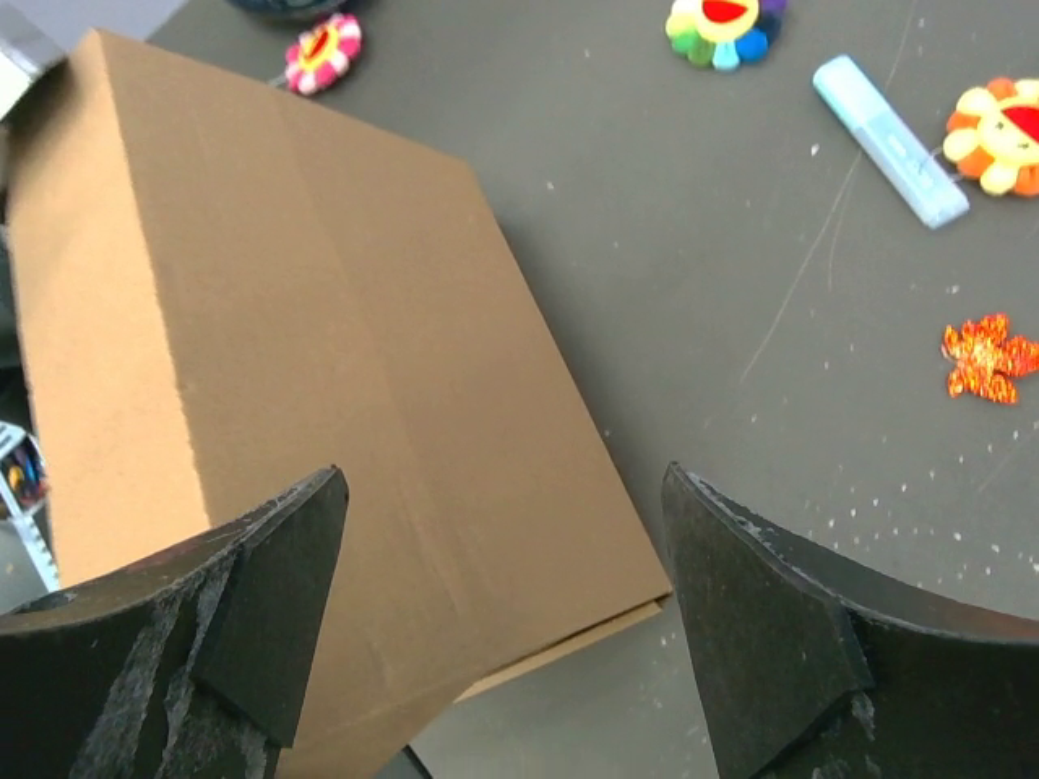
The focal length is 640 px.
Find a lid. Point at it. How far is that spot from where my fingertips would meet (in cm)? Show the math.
Where the fingertips would meet: pixel (503, 481), depth ≈ 14.9 cm
Lid: pixel (323, 390), depth ≈ 20.8 cm
Ahead = object depth - fingertip depth = 20.8 - 14.9 = 5.9 cm
Right of the fingertips ≈ -6.0 cm
Down from the fingertips ≈ -2.2 cm
Straight-line distance = sqrt(ahead^2 + right^2 + down^2) = sqrt(5.9^2 + (-6.0)^2 + (-2.2)^2) = 8.7 cm
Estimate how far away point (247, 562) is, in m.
0.094
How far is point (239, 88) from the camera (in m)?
0.251
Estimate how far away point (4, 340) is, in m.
0.254
